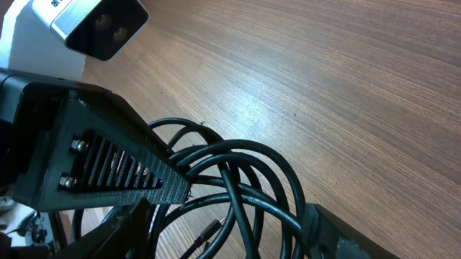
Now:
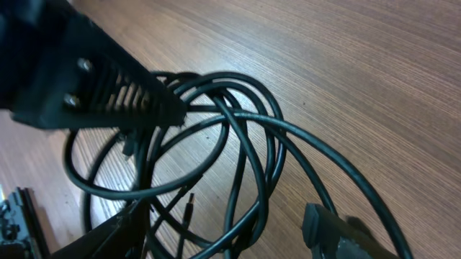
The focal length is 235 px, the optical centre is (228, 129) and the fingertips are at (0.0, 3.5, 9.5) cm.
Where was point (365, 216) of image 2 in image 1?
[352, 220]
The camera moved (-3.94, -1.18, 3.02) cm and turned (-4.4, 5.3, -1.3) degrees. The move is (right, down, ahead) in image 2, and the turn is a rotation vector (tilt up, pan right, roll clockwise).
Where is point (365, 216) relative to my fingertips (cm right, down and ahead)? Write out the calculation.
Same point in image 1: (352, 220)
Lens distortion: small
Corrected for the turn = (352, 220) rotated by (4.4, -5.3, 1.3) degrees = (321, 199)
Parallax in x = 321 − 365 = -44 px
Pixels from centre = 321 − 228 = 93 px
Depth = (focal length × move right − pixels from centre × move ahead) / parallax = (235 × (-3.94) − 93 × 3.02) / (-44) = (-925.9 − 280.86) / (-44) = -1206.76 / (-44) = 27.4 cm
Right of the camera ≈ 16.2 cm
Down from the camera ≈ 10.5 cm
Offset = (right, down, depth) − fingertips = (16.2, 10.5, 27.4) − (0.0, 3.5, 9.5) = (16.2, 7.0, 17.9) cm
Between the fingers? no
